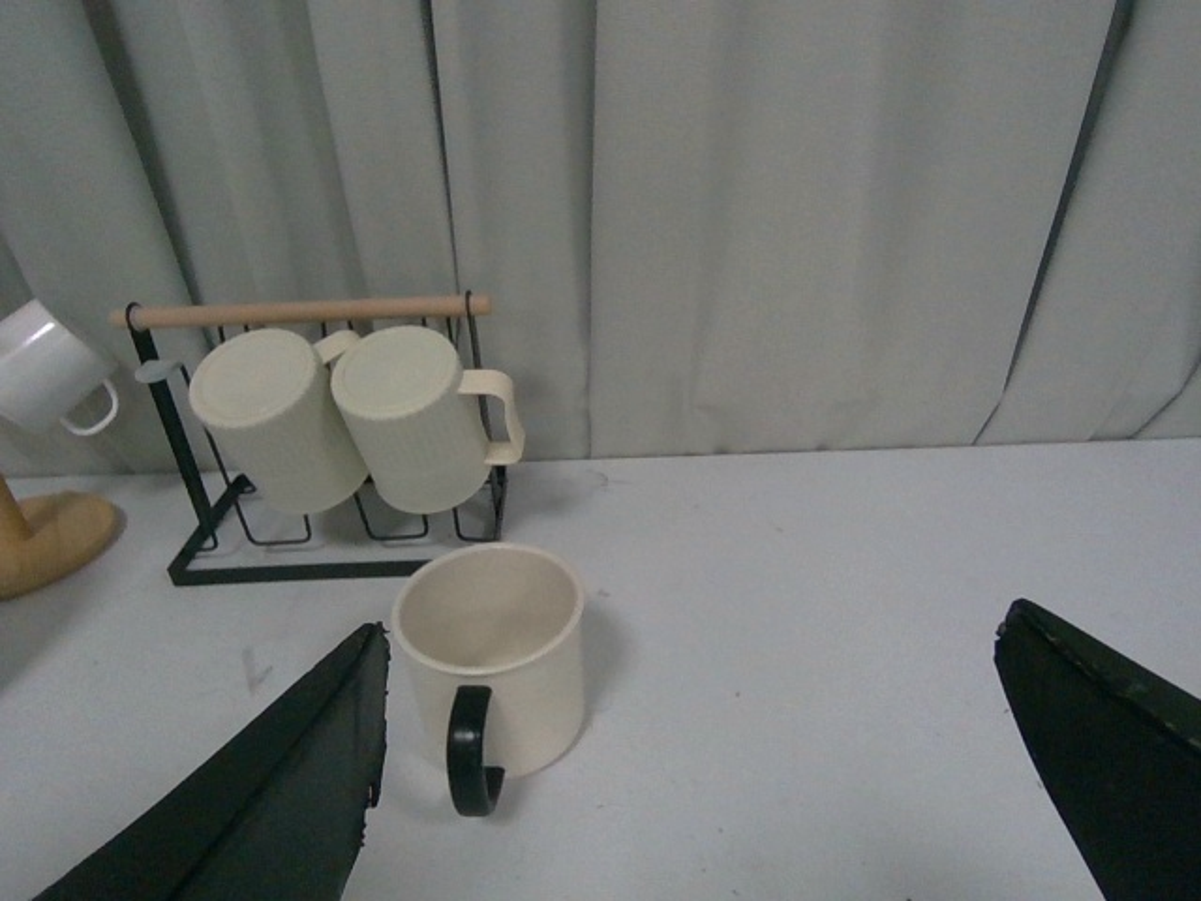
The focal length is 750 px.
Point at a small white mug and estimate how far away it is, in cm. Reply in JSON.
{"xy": [406, 395], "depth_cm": 42.3}
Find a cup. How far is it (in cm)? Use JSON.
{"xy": [485, 620], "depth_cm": 43.1}
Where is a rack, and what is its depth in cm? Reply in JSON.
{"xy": [456, 310], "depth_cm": 48.6}
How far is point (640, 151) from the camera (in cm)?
48.8
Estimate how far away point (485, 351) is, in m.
0.579
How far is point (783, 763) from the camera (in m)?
0.387
